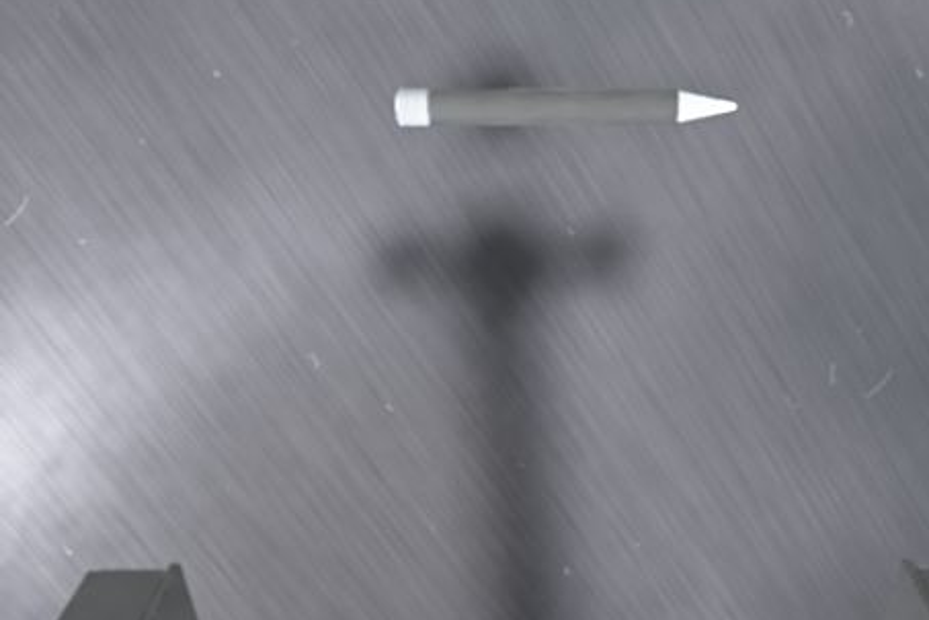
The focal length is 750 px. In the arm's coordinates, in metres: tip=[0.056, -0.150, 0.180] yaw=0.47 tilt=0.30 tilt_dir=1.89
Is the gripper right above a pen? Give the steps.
Pen: at (550, 105)
Going straight down, the gripper lands at: (516, 329)
Error right in the picture: about 0.009 m
Error up in the picture: about 0.065 m
Picture right, in the arm's axes = (cos(yaw), sin(yaw)) = (cos(0.47), sin(0.47)) = (0.892, 0.453)
Picture up, in the arm's axes = (-sin(yaw), cos(yaw)) = (-0.453, 0.892)
Move = error right * picture right + error up * picture up = 0.009 * (0.892, 0.453) + 0.065 * (-0.453, 0.892) = (-0.021, 0.062) m
Goal = tip + move = (0.056, -0.150) + (-0.021, 0.062) = (0.035, -0.088) m
Distance to move = sqrt((-0.021)^2 + 0.062^2) = 0.065 m
Lined up (within 0.02 m)? 0.065 >= 0.02, so no
